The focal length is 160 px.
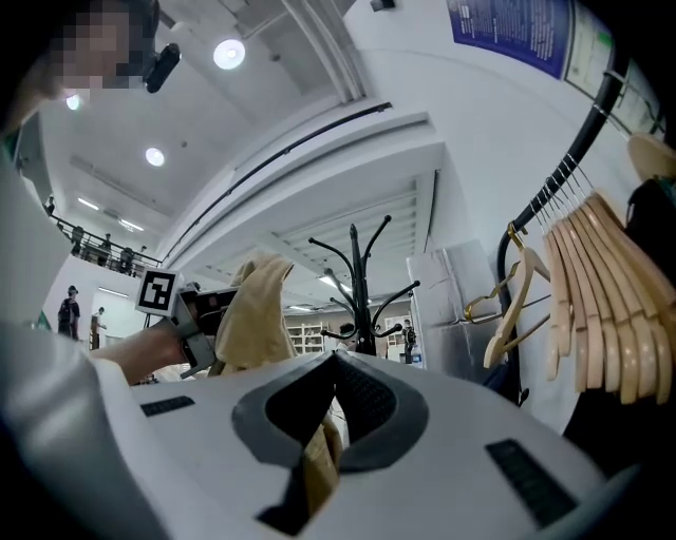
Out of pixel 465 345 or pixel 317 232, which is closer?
pixel 465 345

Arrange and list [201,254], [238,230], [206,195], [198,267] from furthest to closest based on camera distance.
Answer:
[206,195], [198,267], [201,254], [238,230]

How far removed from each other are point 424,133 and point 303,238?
1.800 metres

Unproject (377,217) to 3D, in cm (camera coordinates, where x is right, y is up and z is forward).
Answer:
(48.5, 65.8, 185.6)

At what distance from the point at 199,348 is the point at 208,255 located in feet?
7.505

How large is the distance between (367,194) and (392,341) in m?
4.755

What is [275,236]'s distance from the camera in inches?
78.26

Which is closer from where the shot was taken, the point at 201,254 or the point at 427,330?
the point at 427,330

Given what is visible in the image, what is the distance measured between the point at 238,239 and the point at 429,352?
193.1 centimetres

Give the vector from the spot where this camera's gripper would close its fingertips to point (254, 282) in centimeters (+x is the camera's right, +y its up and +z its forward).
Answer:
(-10.9, 3.9, 10.0)

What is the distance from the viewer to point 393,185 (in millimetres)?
1403

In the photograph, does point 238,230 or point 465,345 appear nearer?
point 465,345

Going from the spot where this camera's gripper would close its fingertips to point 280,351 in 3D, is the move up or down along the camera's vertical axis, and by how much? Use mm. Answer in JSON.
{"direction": "down", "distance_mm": 55}

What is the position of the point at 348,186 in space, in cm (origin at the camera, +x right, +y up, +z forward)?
(7.7, 64.4, 111.3)

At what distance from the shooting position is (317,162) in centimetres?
111.7

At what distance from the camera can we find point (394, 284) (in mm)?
4630

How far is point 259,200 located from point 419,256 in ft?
4.533

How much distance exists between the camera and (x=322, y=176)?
1046 millimetres

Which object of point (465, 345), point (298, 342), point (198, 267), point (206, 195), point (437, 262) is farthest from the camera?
point (298, 342)

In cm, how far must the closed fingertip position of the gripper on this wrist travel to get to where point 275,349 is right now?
12.7

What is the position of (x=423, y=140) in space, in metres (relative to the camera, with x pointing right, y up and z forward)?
(0.552, 0.851, 0.790)

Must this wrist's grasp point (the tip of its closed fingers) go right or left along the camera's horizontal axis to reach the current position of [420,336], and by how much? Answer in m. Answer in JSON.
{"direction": "right", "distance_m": 0.360}

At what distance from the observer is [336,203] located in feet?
4.238

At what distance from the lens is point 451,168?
0.796 m

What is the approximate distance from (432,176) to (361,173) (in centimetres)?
59.7

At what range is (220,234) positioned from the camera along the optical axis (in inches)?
59.01

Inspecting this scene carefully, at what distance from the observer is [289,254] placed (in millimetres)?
2237
